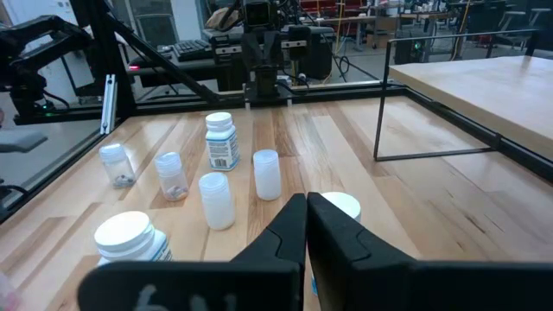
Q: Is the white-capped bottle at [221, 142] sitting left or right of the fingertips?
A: left
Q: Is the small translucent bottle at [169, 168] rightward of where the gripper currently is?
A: No
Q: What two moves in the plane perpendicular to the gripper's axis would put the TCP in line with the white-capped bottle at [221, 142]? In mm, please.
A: left 99, then down 71
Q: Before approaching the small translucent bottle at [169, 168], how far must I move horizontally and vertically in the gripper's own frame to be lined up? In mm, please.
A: left 152, then down 83
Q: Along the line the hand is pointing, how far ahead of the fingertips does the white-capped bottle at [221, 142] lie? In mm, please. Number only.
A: 307
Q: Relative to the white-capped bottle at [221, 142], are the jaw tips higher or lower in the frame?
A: Lower
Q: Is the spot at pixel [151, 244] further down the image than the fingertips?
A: Yes
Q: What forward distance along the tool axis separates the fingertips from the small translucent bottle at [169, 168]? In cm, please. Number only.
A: 23.5
